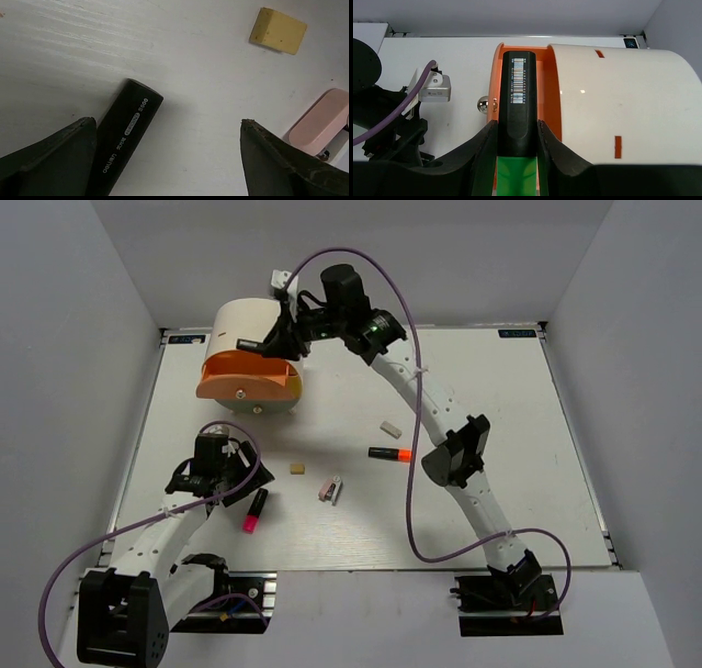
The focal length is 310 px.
can u tell if the pink-capped marker @ [120, 136] is left or right of gripper
Answer: Left, that's it.
